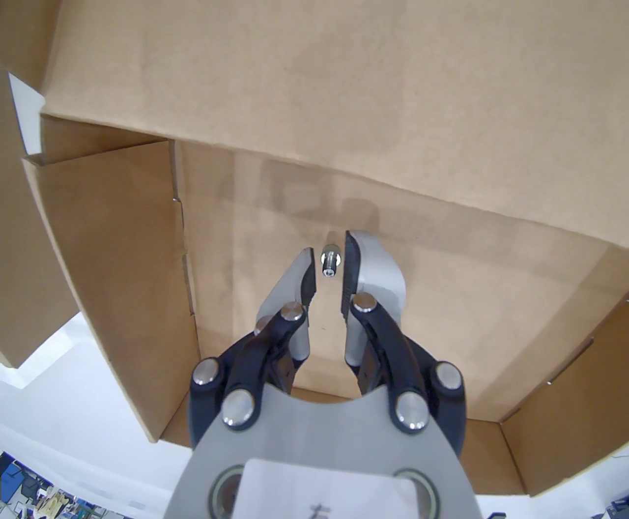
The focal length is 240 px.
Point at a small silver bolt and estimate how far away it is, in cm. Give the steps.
Pixel: (329, 264)
Edges: (330, 244), (330, 276)
Size in the image = 276 − 244 = 32 px
True size ≈ 1.8 cm
Distance from the camera = focal length × true size ÷ size in the image = 240 × 1.8 ÷ 32 = 13.5 cm
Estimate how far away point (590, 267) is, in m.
0.137
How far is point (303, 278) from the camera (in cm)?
10.8
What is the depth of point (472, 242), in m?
0.134
